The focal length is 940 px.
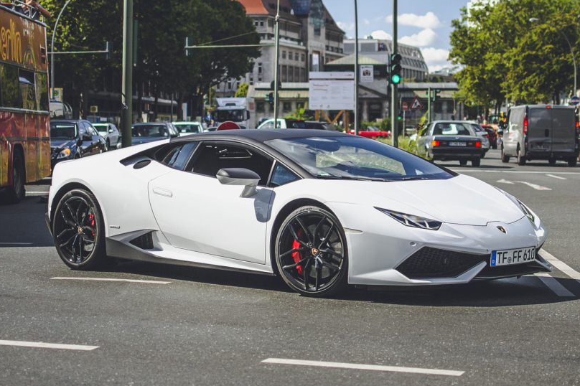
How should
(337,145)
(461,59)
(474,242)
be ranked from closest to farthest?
(474,242) < (337,145) < (461,59)

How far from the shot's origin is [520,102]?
233 feet

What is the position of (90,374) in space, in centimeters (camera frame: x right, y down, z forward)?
(-98, 89, 467)

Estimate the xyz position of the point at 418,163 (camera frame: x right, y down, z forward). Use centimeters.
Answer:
(106, -25, 778)

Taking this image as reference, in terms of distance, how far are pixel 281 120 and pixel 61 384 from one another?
4126 centimetres

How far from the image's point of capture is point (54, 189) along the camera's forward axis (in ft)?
27.7

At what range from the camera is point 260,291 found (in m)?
7.11

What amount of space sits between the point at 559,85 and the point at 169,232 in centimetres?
6464

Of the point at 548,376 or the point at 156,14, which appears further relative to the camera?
the point at 156,14

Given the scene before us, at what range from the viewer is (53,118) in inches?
1160

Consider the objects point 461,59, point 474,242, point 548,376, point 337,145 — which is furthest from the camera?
point 461,59

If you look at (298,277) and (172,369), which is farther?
(298,277)

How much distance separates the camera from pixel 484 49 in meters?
73.8

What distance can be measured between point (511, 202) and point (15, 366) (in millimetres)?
3963

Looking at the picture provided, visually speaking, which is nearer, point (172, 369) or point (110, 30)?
point (172, 369)

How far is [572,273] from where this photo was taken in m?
8.10

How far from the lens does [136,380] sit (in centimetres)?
453

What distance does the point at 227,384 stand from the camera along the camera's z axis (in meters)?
4.45

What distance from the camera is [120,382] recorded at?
14.8ft

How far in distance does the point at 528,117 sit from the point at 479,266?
27.9m

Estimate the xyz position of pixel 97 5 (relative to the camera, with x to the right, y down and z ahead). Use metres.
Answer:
(-9.33, -9.12, 45.34)

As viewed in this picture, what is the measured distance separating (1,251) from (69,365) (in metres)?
5.17

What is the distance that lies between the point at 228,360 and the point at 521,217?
2.89m
